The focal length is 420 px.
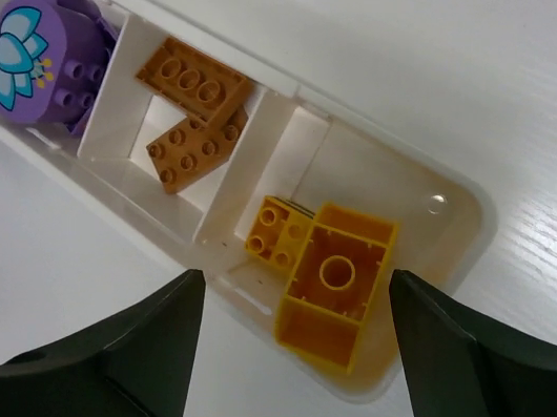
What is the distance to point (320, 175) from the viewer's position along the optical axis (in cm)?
21.7

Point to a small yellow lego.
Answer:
[275,230]

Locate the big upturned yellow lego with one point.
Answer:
[336,284]

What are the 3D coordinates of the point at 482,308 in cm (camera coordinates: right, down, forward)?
(9.7, 4.7, 18.9)

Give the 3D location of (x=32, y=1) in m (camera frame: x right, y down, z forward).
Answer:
(-0.120, -0.101, 0.210)

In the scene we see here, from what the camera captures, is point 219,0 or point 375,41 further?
point 219,0

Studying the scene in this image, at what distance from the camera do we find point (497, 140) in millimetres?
182

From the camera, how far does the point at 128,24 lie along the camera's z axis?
21.4 cm

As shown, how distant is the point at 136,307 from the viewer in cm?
10.7

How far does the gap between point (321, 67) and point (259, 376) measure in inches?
7.02

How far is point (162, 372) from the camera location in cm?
10.4

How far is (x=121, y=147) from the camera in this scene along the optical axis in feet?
0.840

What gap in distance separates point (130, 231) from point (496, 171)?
171 millimetres

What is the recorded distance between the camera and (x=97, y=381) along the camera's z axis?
0.071m

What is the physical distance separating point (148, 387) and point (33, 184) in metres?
0.270

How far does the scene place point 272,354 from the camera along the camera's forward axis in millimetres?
239

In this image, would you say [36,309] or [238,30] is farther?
[36,309]

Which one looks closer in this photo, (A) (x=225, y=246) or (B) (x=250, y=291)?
(B) (x=250, y=291)

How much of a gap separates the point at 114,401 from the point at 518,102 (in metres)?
0.190
